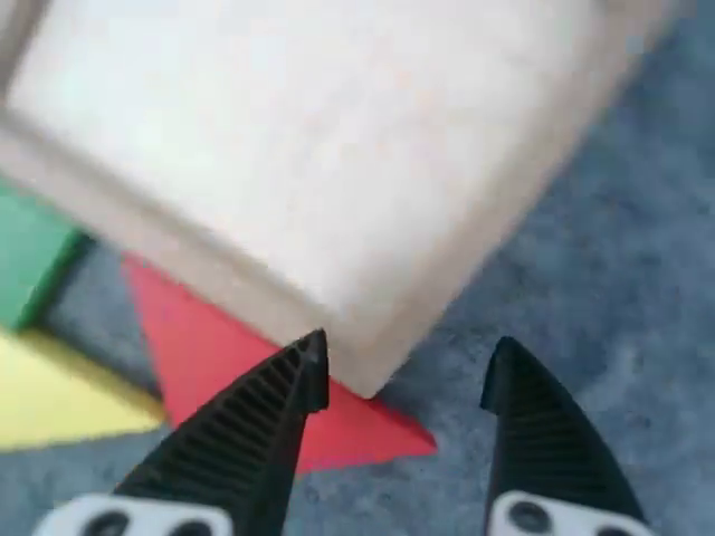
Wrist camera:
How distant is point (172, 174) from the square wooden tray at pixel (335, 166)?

3.9 centimetres.

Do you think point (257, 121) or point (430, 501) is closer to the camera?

Point (257, 121).

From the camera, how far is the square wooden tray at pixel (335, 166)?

12.5 centimetres.

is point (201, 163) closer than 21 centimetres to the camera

Yes.

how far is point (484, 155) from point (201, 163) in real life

7.0 centimetres.

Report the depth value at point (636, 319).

14.3 centimetres.

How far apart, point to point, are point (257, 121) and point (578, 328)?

10.3 centimetres.

